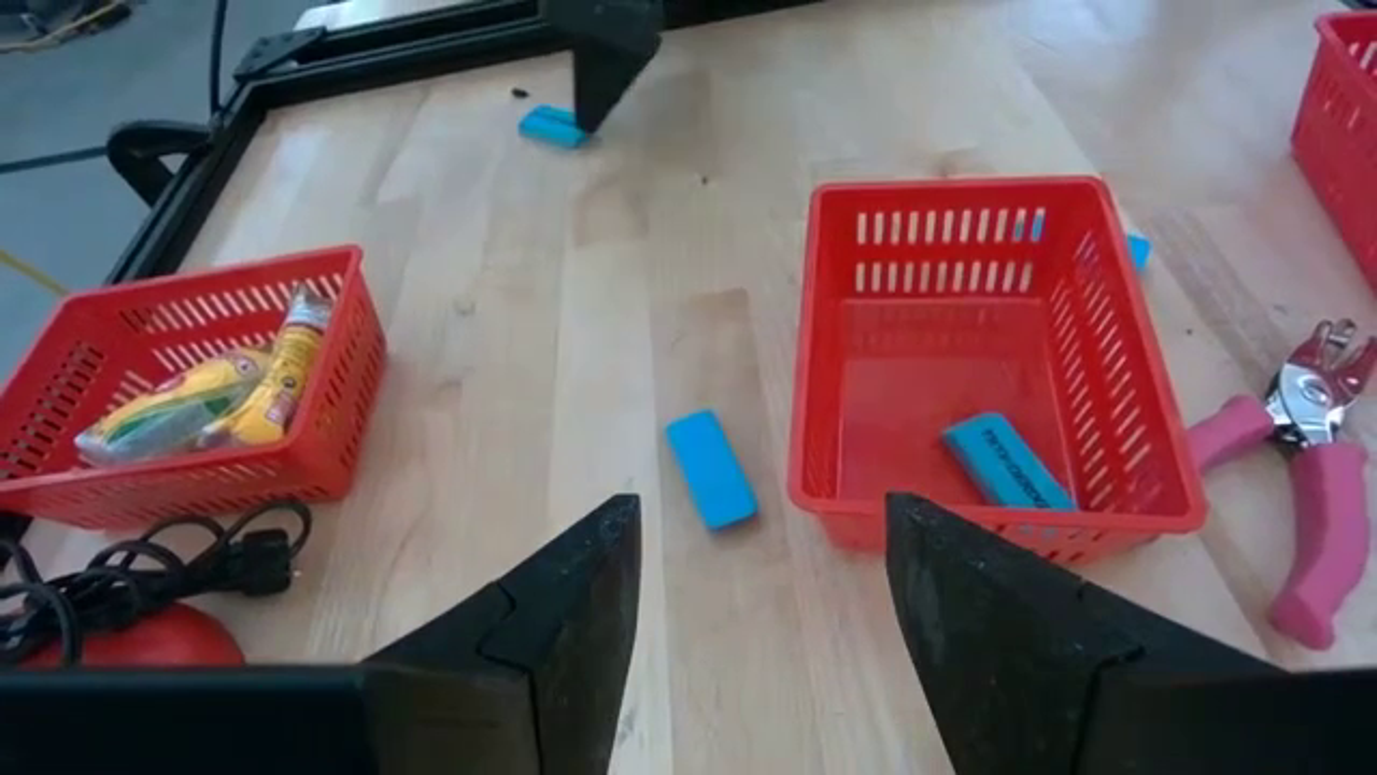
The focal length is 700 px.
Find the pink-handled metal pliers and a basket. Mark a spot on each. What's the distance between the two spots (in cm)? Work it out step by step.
Pink-handled metal pliers: at (1322, 377), depth: about 25.3 cm
Basket: at (977, 313), depth: about 31.0 cm
Difference across the image: about 10.8 cm
Depth difference = 31.0 - 25.3 = 5.7 cm
Straight-line distance = sqrt(difference across the image^2 + depth difference^2) = sqrt(10.8^2 + 5.7^2) = 12.2 cm
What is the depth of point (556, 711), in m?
0.06
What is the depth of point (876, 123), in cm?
41.3
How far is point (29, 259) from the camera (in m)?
2.04
